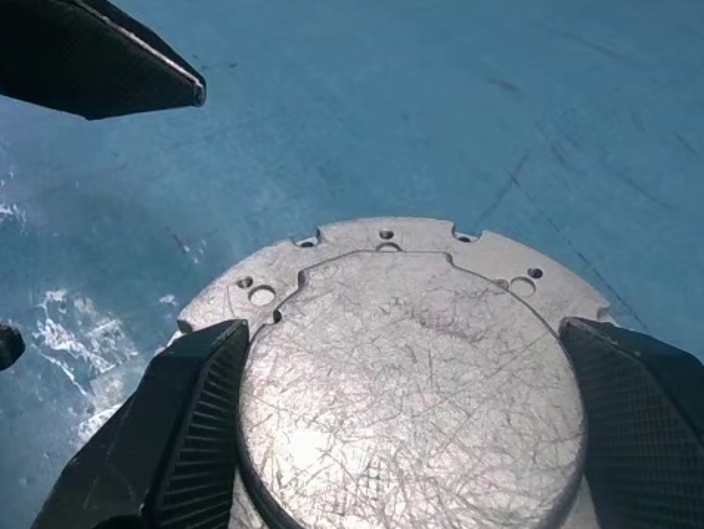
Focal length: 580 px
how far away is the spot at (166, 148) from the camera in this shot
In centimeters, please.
roughly 18.6 centimeters

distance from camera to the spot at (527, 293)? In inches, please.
roughly 4.5 inches

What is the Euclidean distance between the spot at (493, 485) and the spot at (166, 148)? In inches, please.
roughly 5.8 inches

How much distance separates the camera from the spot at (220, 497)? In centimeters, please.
roughly 8.2 centimeters

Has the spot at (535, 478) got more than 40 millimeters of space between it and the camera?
yes

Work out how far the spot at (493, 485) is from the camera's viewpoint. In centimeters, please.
roughly 8.3 centimeters

